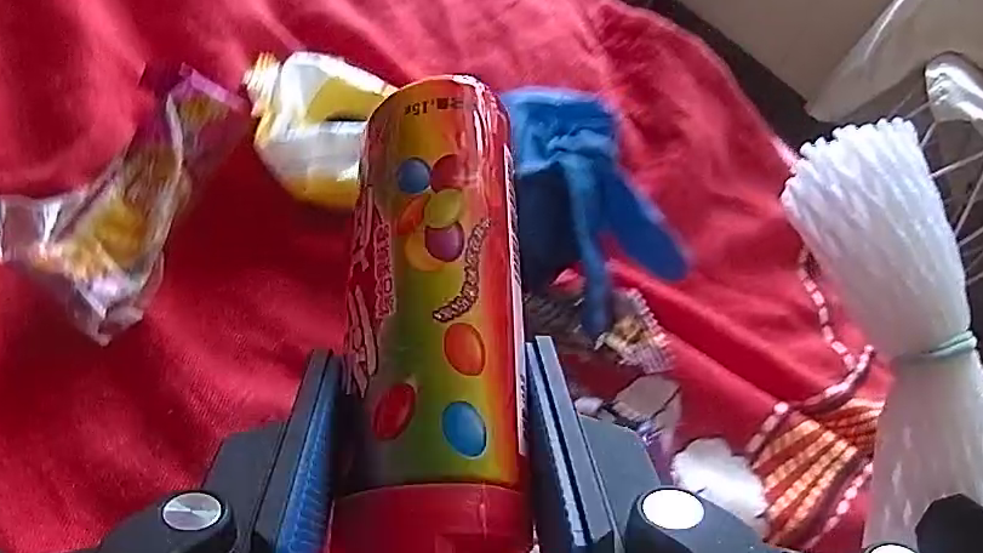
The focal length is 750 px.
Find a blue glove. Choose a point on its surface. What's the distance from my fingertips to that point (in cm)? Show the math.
Where the fingertips would meet: at (420, 390), depth ~ 13.1 cm
Blue glove: at (573, 198), depth ~ 19.6 cm
Ahead = object depth - fingertip depth = 19.6 - 13.1 = 6.5 cm
Right of the fingertips ~ 4.1 cm
Down from the fingertips ~ -3.4 cm
Total distance = sqrt(ahead**2 + right**2 + down**2) = sqrt(6.5**2 + 4.1**2 + (-3.4)**2) = 8.4 cm
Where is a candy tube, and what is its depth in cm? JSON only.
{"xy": [436, 345], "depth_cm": 10.5}
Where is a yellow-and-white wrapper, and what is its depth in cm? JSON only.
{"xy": [308, 137], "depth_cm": 19.4}
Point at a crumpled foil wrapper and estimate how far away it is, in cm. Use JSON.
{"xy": [107, 223], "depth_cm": 16.1}
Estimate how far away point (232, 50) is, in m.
0.24
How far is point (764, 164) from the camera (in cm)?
31.9
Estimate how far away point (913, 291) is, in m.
0.15
